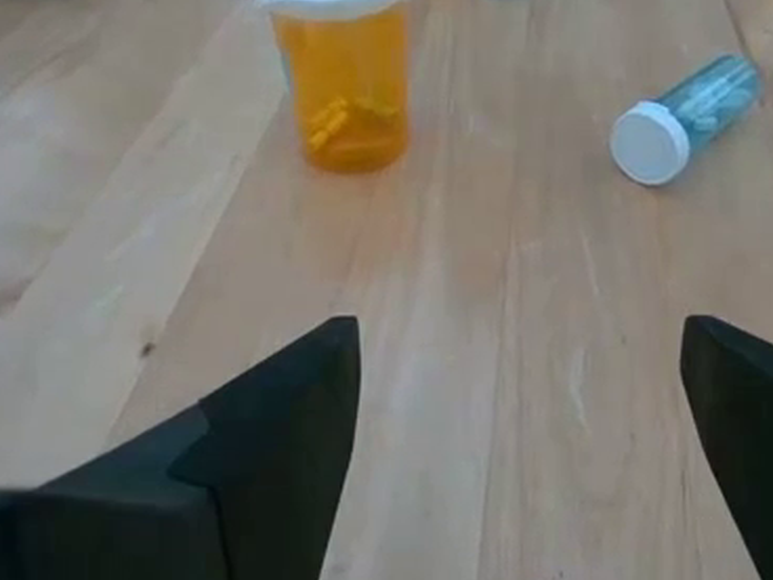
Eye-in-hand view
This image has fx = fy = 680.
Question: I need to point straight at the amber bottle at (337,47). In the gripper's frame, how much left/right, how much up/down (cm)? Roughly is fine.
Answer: It's 5 centimetres left and 4 centimetres up in the gripper's frame.

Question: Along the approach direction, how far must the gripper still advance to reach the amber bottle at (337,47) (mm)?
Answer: Approximately 109 millimetres.

